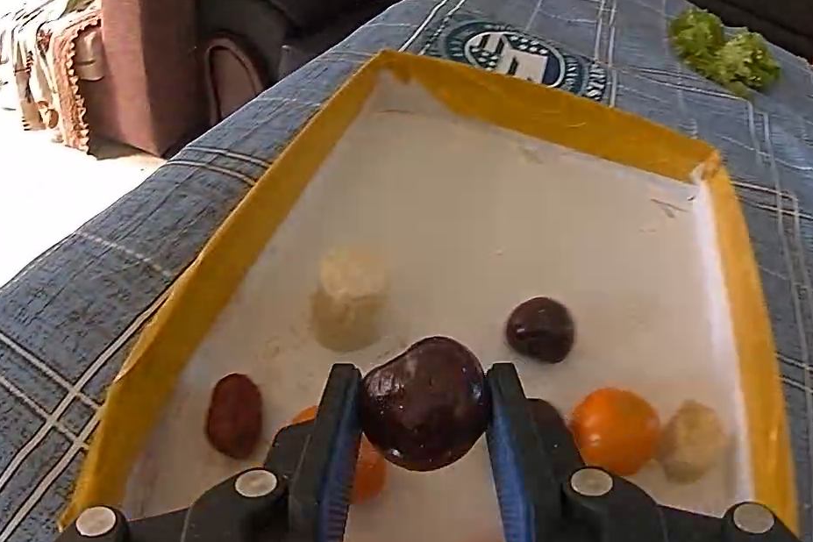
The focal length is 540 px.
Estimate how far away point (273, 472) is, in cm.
7.9
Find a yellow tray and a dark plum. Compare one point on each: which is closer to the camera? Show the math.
Yellow tray: at (746, 262), depth ≈ 23.2 cm
Dark plum: at (424, 414), depth ≈ 10.4 cm
Compare the depths: 10.4 < 23.2
Answer: dark plum
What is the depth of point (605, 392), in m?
0.184
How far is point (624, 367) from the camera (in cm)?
22.3
